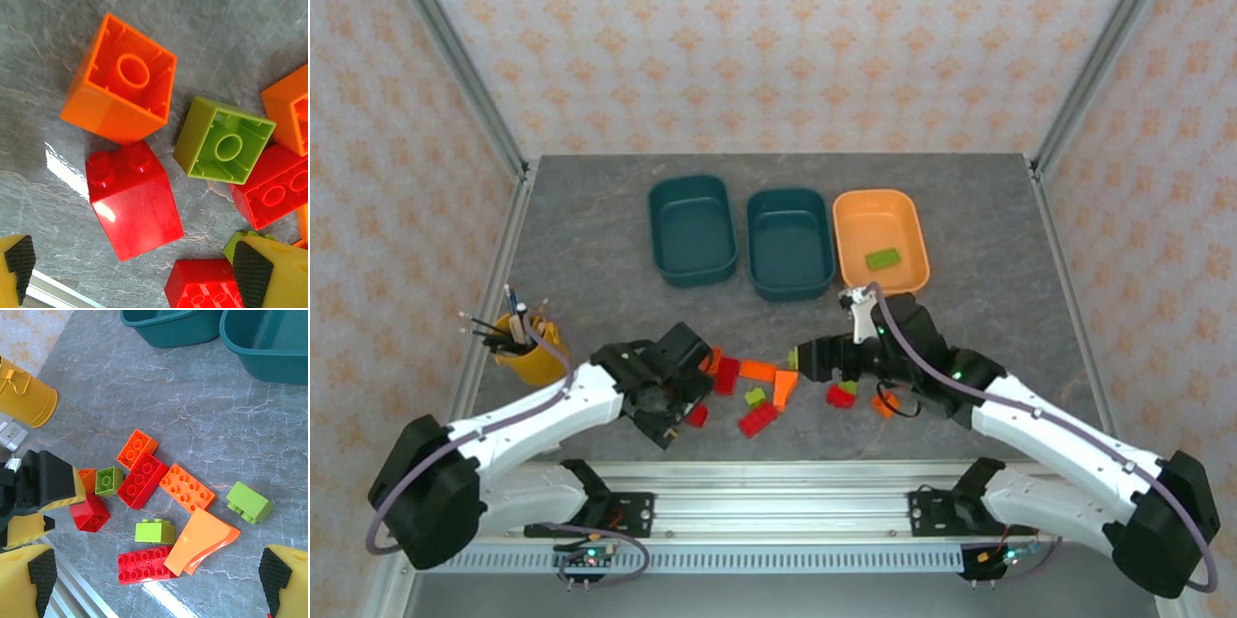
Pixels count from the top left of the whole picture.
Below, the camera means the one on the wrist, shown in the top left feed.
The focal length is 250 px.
TCP to the square red brick at x=133, y=200 along tool axis (cm) = 1.2
